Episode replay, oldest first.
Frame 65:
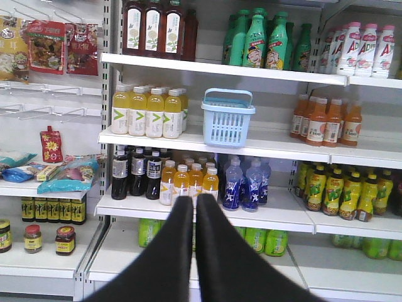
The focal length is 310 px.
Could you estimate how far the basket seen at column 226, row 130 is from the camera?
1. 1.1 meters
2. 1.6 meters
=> 1
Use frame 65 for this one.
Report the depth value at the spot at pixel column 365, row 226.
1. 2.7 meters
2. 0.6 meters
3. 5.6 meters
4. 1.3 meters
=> 4
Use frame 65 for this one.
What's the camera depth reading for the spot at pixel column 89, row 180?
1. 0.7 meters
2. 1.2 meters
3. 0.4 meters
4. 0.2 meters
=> 2
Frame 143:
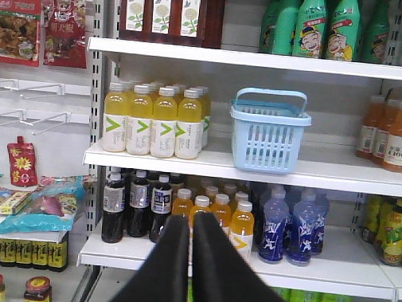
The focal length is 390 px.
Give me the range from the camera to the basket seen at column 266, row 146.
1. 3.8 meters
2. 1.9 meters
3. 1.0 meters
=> 3
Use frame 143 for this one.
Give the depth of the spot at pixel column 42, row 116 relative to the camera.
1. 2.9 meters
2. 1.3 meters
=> 2
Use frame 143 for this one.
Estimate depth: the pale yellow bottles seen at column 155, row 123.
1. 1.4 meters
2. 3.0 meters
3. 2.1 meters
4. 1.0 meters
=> 4
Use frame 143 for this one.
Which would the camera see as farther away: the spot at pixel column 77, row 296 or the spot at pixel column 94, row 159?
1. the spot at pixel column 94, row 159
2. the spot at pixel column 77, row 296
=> 2
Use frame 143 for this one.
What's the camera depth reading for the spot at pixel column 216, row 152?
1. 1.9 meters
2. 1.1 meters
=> 2
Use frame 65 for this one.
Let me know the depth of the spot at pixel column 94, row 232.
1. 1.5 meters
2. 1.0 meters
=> 1
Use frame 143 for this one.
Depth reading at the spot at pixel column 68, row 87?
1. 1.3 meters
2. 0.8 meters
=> 1
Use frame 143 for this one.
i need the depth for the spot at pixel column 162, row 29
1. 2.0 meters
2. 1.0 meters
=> 2
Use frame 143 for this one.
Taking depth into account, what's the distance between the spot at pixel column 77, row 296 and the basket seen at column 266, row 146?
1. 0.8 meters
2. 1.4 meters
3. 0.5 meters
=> 1
